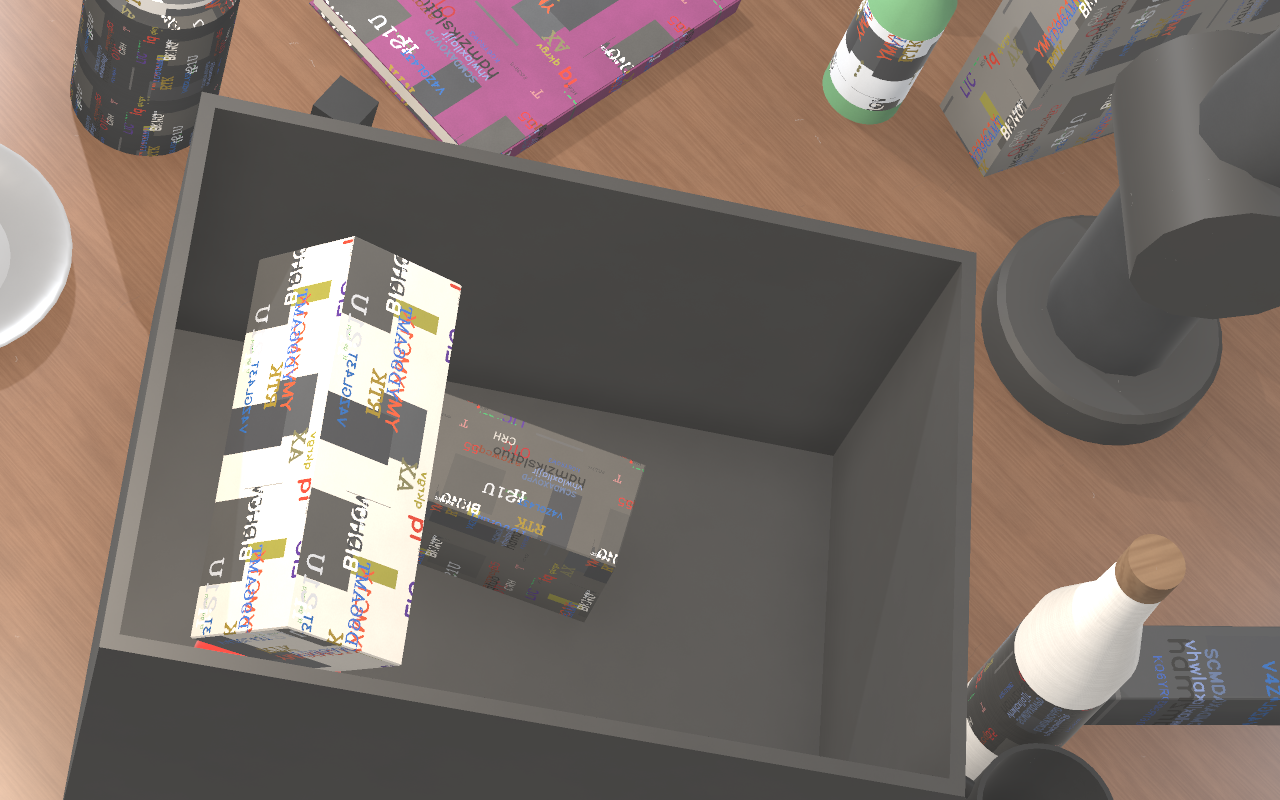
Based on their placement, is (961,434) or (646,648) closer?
(961,434)

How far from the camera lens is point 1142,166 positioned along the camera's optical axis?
62.60 inches

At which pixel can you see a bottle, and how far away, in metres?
(1068,655), 1.488 metres

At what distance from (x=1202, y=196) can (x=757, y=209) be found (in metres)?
0.245

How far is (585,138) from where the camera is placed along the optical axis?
1755 mm

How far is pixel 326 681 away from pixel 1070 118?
700mm

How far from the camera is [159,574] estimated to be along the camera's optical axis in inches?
60.98

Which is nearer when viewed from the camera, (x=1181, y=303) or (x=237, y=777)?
(x=237, y=777)

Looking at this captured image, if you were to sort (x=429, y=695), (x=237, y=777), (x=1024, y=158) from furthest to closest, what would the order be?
(x=1024, y=158) > (x=237, y=777) > (x=429, y=695)

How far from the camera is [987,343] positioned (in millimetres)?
1747

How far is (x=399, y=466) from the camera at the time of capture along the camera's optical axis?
1.427 meters

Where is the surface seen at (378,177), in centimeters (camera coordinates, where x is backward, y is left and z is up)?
(-147.8, 13.1, 11.2)

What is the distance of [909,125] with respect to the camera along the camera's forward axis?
182.1 centimetres

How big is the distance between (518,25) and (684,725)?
448 mm

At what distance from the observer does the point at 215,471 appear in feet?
5.202

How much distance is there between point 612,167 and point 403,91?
0.431 feet

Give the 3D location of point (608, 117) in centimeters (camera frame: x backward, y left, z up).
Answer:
(-176.6, 1.9, 16.9)

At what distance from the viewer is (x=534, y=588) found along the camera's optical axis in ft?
5.181
